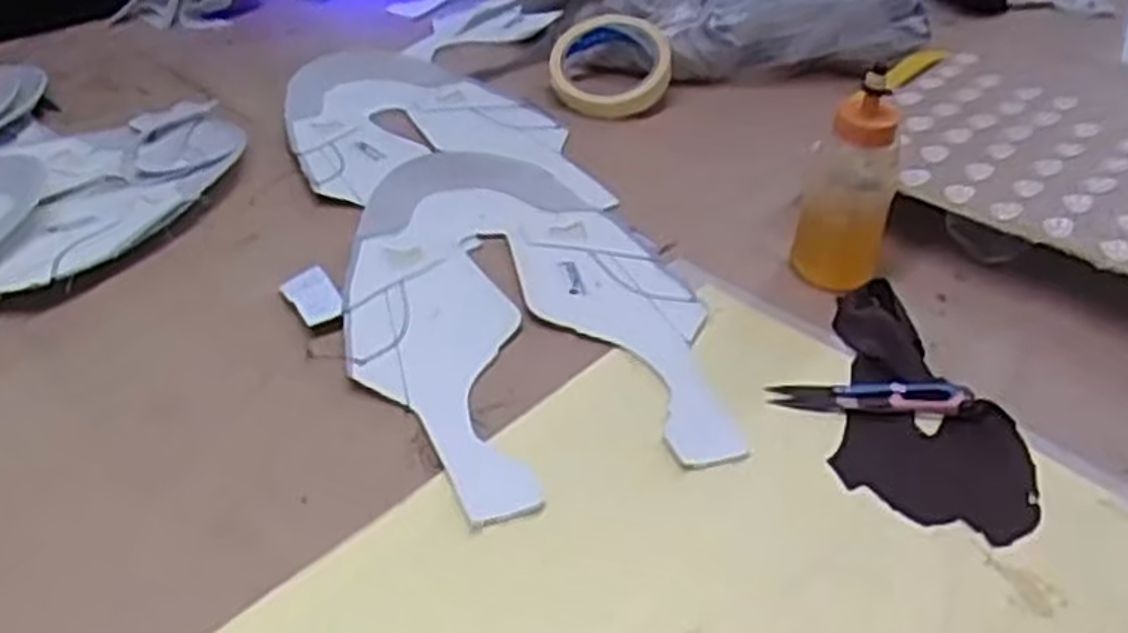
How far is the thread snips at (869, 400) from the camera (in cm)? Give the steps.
Opposite edges: (770, 397), (974, 397)
Physical size ≈ 10.5 cm
Size in pixels = 974 - 770 = 204 px
Focal length ≈ 980 px
Distance from the camera = focal length · physical size / size in pixels = 980 · 10.5 / 204 = 50.4 cm
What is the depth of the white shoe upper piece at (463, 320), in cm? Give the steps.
Opposite edges: (343, 317), (706, 317)
Physical size ≈ 21.3 cm
Size in pixels = 706 - 343 = 363 px
Distance from the camera = focal length · physical size / size in pixels = 980 · 21.3 / 363 = 57.5 cm
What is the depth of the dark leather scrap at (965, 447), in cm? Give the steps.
Opposite edges: (837, 298), (1039, 523)
Physical size ≈ 15.7 cm
Size in pixels = √((1039 - 837)² + (523 - 298)²) = 302 px
Distance from the camera = focal length · physical size / size in pixels = 980 · 15.7 / 302 = 50.9 cm
